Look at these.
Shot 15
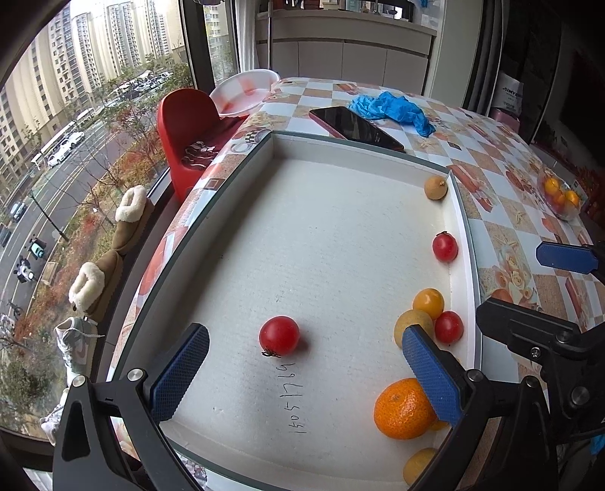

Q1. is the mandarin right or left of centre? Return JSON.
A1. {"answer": "right"}

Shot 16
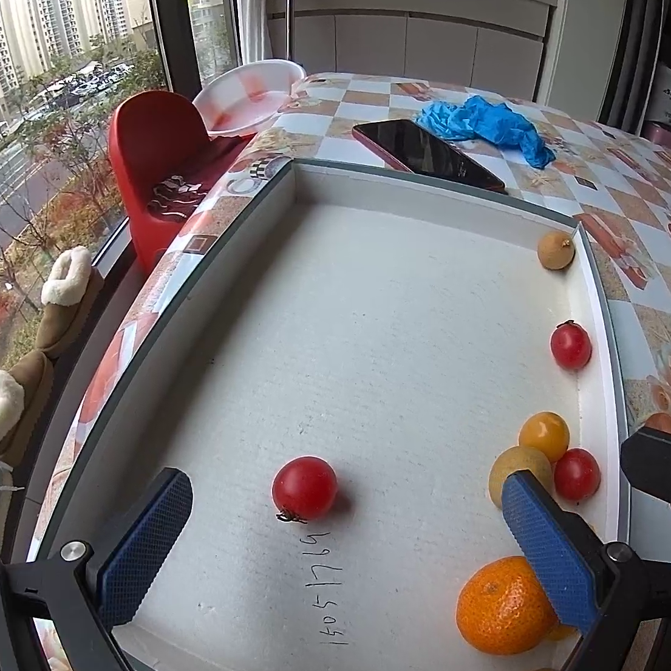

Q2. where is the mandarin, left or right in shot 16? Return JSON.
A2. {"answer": "right"}

